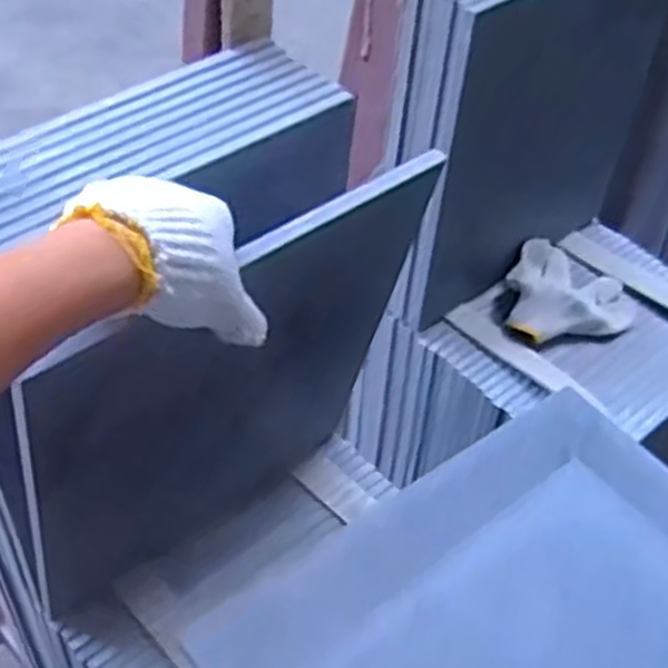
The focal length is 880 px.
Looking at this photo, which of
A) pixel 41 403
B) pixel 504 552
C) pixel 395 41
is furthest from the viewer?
pixel 395 41

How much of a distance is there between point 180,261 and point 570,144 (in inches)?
25.53

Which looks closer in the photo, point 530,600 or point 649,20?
point 530,600

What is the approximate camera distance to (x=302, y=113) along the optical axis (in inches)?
23.45

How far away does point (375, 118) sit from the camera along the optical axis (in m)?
0.831

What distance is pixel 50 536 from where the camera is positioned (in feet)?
1.747

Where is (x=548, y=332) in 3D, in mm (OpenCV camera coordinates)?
(209, 3, 916)

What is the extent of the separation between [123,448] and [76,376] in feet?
0.328

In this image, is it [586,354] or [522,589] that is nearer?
[522,589]

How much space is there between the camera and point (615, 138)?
100.6cm

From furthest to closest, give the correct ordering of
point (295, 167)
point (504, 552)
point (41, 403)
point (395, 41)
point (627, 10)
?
point (627, 10) > point (395, 41) > point (295, 167) > point (504, 552) > point (41, 403)

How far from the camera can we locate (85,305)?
36.0 centimetres

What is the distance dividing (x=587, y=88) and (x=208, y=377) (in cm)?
54.5

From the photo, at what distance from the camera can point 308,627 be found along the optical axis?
16.72 inches

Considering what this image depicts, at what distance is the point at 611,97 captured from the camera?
949mm

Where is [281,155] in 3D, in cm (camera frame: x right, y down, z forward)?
(-3.6, -11.2, 58.8)

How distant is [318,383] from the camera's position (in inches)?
26.98

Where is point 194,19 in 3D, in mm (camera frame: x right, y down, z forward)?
(-101, -217, 651)

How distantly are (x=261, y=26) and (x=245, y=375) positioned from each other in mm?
242

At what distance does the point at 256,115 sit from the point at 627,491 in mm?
325

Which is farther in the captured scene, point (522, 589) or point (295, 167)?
point (295, 167)

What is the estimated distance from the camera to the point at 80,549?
0.574 meters

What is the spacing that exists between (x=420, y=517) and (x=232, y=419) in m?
0.180
